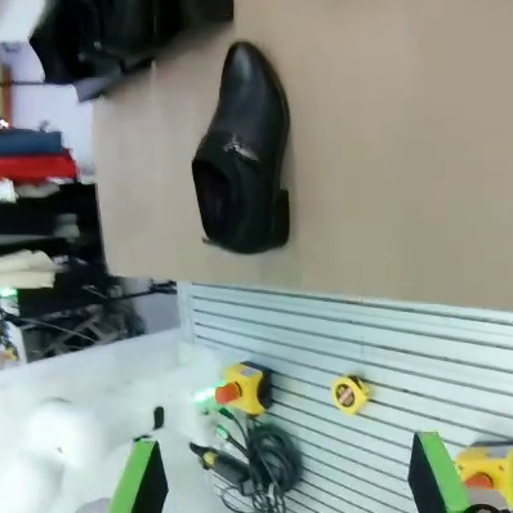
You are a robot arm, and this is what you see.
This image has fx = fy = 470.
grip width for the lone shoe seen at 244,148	4.1 inches
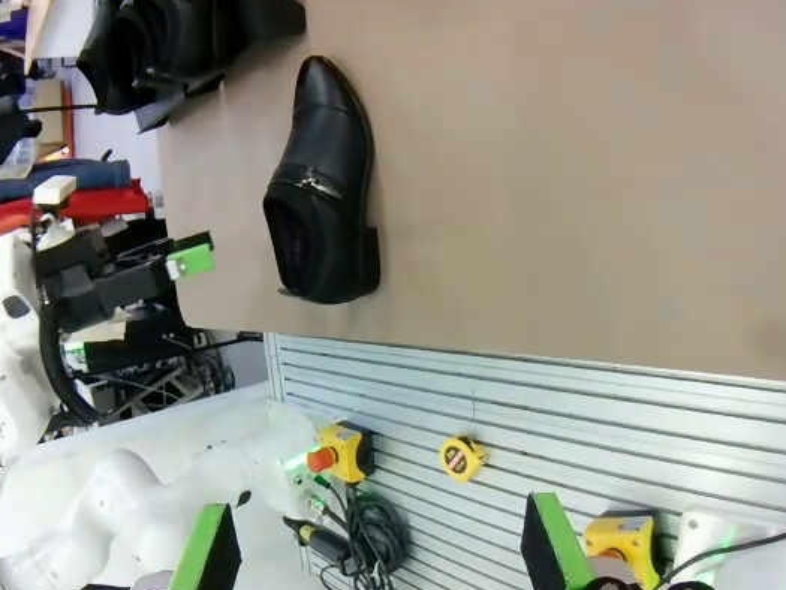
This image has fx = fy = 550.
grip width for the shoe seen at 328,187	4.1 inches
